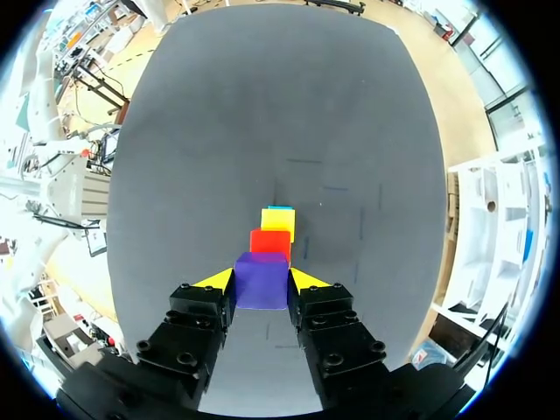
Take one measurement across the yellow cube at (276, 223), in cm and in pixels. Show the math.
Physical size ≈ 3.1 cm
Opposite edges: (261, 223), (295, 225)
Size in pixels = √((295 - 261)² + (225 - 223)²) = 34 px
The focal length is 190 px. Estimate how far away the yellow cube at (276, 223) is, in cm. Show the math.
Depth = focal length × physical size / size in pixels = 190 × 3.1 / 34 = 17.3 cm
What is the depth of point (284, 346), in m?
0.241
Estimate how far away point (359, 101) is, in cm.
25.5
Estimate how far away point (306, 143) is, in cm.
25.6
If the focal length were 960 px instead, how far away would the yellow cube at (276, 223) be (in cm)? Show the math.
Depth = focal length × physical size / size in pixels = 960 × 3.1 / 34 = 87.5 cm
